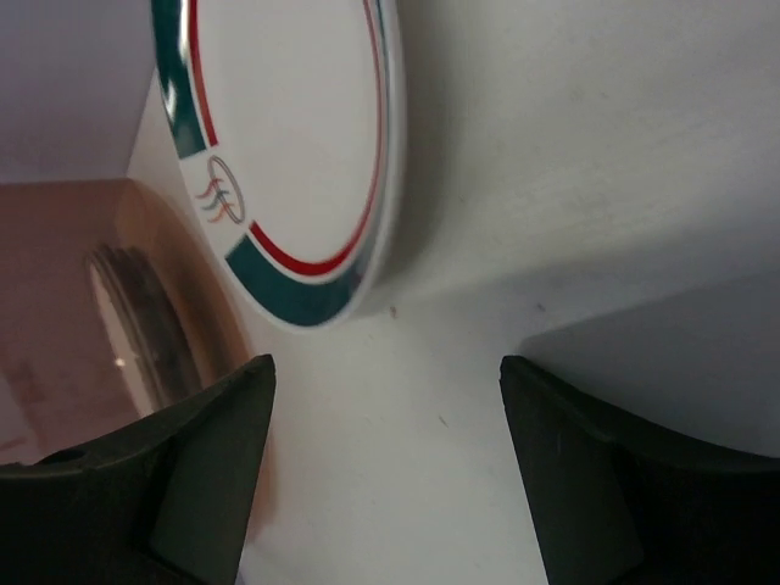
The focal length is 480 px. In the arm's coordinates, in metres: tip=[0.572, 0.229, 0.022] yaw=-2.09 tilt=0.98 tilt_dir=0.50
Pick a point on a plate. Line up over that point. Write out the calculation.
Plate: at (285, 96)
Where the gripper would land: (456, 342)
Gap right in the image ~ -0.096 m
Gap up in the image ~ 0.080 m
Image right, in the arm's axes = (cos(yaw), sin(yaw)) = (cos(-2.09), sin(-2.09)) = (-0.496, -0.868)
Image up, in the arm's axes = (-sin(yaw), cos(yaw)) = (0.868, -0.496)
Move = gap right * image right + gap up * image up = -0.096 * (-0.496, -0.868) + 0.080 * (0.868, -0.496) = (0.117, 0.044) m
Target = tip + move = (0.572, 0.229) + (0.117, 0.044) = (0.689, 0.273) m
Distance to move = sqrt(0.117**2 + 0.044**2) = 0.125 m
Lined up before the move (within 0.02 m)? 0.125 >= 0.02, so no
